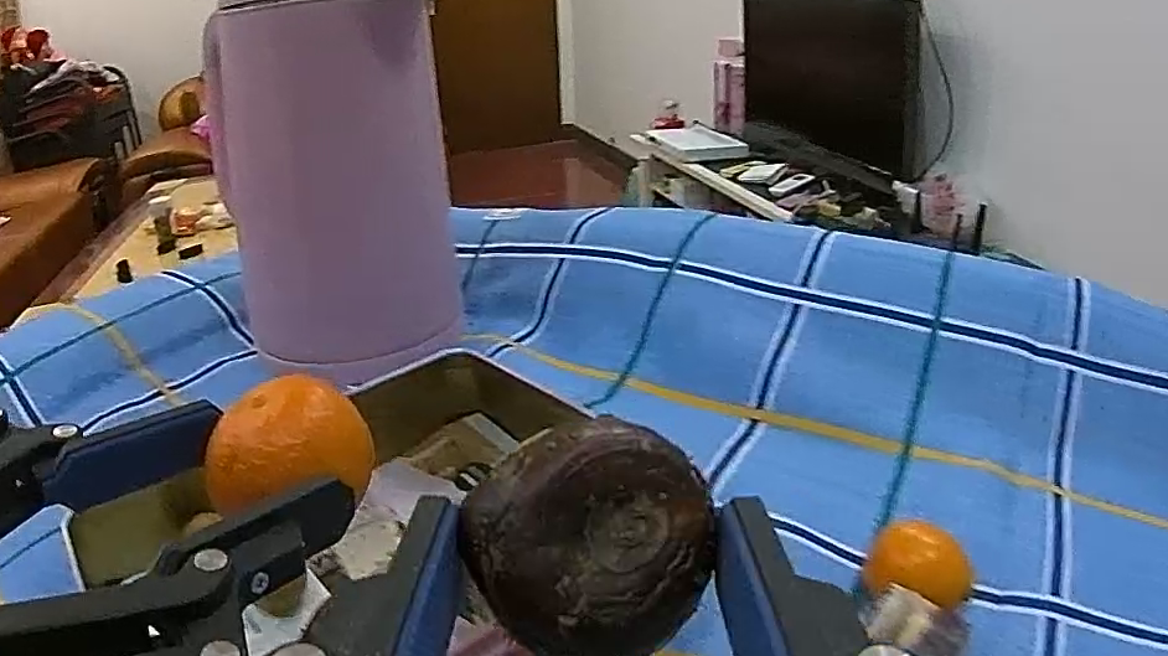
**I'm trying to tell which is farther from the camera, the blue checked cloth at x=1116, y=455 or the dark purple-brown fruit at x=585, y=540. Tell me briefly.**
Looks like the blue checked cloth.

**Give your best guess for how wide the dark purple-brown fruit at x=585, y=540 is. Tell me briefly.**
About 38 millimeters.

